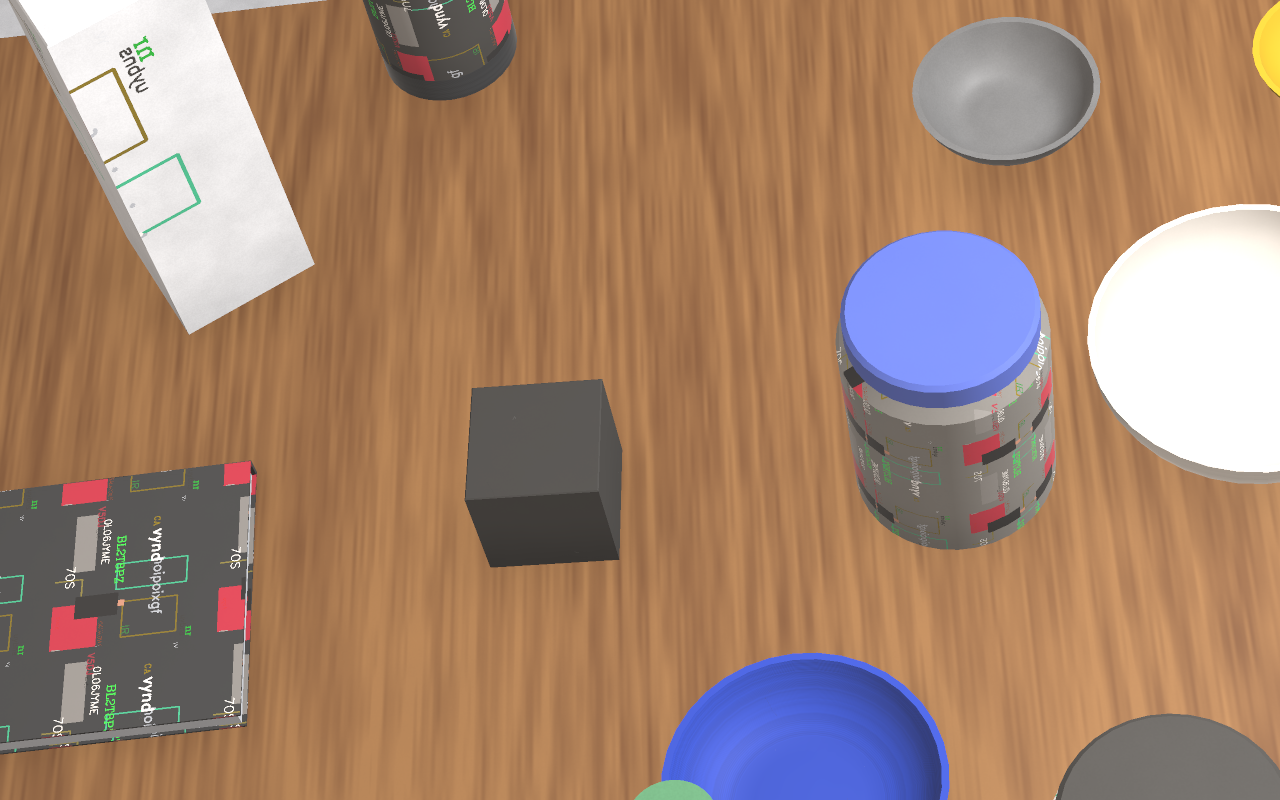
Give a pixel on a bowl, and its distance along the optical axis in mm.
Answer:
(1006, 90), 1295 mm

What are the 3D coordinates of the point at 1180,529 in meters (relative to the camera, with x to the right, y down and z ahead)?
(0.229, 0.055, 1.153)

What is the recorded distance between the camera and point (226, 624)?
1185 mm

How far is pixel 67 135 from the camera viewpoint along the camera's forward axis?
1375 mm

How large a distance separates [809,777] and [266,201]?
14.73 inches

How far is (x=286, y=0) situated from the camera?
7.799ft

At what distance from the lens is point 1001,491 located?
1.13 meters

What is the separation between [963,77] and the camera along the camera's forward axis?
1297 millimetres

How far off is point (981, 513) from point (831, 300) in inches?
6.13

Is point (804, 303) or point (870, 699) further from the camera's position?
point (804, 303)

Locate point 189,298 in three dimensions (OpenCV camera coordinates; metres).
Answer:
(-0.211, -0.048, 1.273)

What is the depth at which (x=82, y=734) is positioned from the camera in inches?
46.03

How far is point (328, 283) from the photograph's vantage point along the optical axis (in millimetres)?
1296

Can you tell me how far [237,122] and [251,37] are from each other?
0.641 feet

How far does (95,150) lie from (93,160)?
0.176 feet

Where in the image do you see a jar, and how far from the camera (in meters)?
(948,389), 1.064 meters

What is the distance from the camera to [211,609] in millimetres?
1190

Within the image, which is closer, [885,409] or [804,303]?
[885,409]
